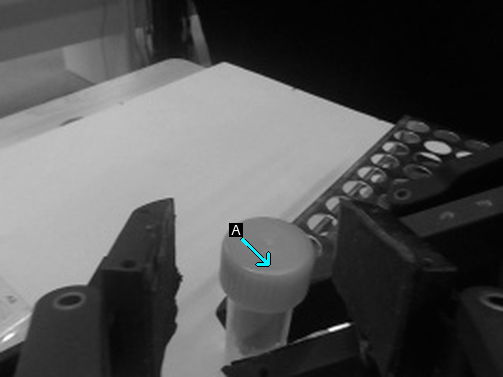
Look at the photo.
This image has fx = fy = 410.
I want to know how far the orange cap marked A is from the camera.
About 0.087 meters.
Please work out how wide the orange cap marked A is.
About 0.020 meters.
